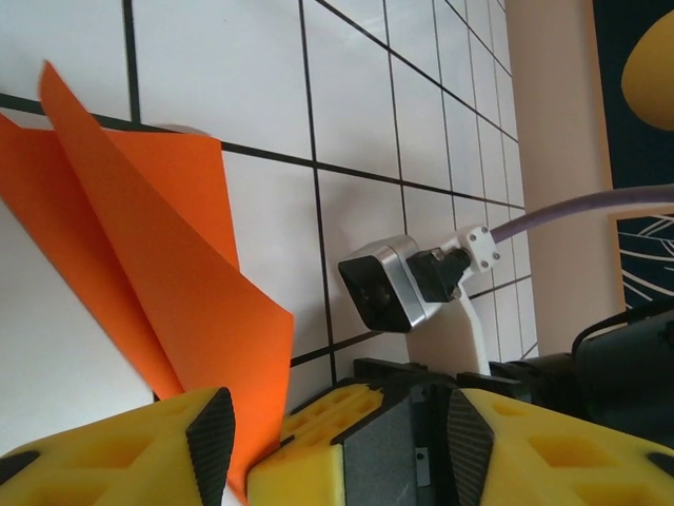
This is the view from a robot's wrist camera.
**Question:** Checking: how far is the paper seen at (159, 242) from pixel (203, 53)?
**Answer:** Approx. 3.6 in

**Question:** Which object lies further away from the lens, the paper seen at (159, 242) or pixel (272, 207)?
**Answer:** Pixel (272, 207)

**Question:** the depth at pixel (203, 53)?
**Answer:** Approx. 6.8 in

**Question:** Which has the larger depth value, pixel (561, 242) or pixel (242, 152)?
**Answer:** Pixel (561, 242)

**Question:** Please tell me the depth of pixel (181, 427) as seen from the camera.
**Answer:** Approx. 2.8 in

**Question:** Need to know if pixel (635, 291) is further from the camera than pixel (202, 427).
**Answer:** Yes

